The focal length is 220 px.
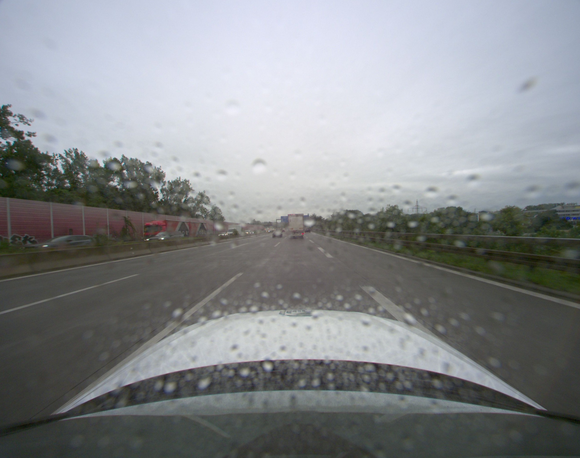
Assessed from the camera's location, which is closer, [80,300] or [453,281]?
[80,300]

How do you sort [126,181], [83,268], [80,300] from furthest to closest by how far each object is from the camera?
[126,181], [83,268], [80,300]

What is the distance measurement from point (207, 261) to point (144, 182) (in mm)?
64128

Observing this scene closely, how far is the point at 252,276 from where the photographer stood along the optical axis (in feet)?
23.5

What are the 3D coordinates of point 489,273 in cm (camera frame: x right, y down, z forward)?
(579, 135, 644)

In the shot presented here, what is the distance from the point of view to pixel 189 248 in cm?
1995

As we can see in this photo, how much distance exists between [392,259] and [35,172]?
237 feet

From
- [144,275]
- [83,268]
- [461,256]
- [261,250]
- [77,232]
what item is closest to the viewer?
[144,275]

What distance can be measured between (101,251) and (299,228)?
995 inches

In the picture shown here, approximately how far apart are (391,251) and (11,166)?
74.1 m

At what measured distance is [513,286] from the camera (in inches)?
210

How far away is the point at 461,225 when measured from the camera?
2402 centimetres

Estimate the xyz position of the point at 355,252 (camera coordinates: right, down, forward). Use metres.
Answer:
(3.66, 1.48, 12.92)

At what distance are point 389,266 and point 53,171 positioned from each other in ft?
283

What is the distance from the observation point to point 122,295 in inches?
203

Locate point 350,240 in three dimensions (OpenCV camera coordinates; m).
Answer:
(6.02, 1.31, 23.05)

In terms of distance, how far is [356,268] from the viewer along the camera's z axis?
8.19 m

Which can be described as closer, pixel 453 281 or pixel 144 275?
pixel 453 281

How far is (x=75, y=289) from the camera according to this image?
19.6ft

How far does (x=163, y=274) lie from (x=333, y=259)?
727cm

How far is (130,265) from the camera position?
10196mm

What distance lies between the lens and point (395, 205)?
83.8 feet

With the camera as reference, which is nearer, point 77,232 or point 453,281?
point 453,281
